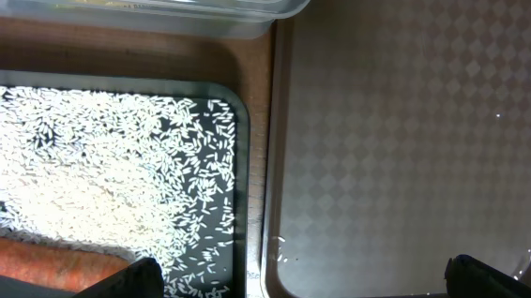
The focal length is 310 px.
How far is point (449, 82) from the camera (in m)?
0.266
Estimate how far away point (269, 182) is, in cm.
24.6
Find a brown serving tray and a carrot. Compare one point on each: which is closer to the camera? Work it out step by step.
Brown serving tray: at (434, 88), depth ≈ 26.4 cm
Carrot: at (57, 268), depth ≈ 20.6 cm
Depths: 20.6 < 26.4
Closer: carrot
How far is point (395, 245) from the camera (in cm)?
28.2
